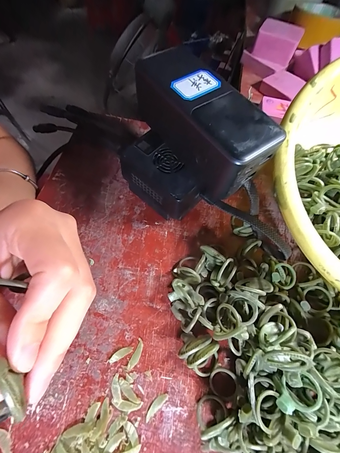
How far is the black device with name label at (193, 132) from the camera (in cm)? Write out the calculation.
Edge pixels: (135, 64), (260, 168)
True span ≈ 14.9 cm
Apparent span = √((260 - 135)² + (168 - 64)²) = 163 px
Focal length ≈ 210 px
Distance = focal length × true span / apparent span = 210 × 14.9 / 163 = 19.2 cm
